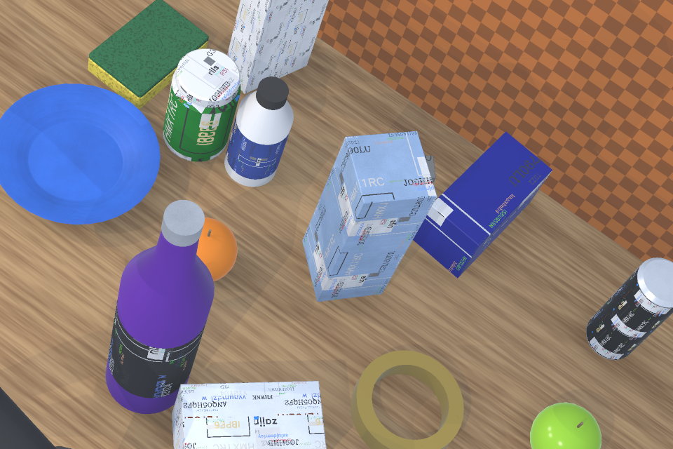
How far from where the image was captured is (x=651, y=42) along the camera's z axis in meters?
1.569

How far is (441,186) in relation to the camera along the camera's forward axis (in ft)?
4.415

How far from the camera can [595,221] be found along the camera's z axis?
1.863 m

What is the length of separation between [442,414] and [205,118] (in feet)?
1.212

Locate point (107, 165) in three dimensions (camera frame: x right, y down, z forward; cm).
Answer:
(-23.2, -5.9, 126.2)

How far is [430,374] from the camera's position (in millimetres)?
1209

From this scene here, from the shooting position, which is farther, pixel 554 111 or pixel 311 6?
pixel 554 111

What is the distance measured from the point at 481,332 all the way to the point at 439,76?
0.658 meters

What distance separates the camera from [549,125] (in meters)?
1.778

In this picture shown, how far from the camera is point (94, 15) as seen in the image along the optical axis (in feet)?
4.444

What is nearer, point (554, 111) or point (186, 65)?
point (186, 65)

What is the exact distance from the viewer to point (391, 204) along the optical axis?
1091 mm

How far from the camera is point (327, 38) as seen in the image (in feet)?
6.319

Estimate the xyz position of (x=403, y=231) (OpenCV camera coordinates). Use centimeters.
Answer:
(6.1, 0.6, 114.4)

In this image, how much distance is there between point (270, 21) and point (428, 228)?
263 mm

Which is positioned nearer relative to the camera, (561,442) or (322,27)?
(561,442)

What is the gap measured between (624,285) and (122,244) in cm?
49.3
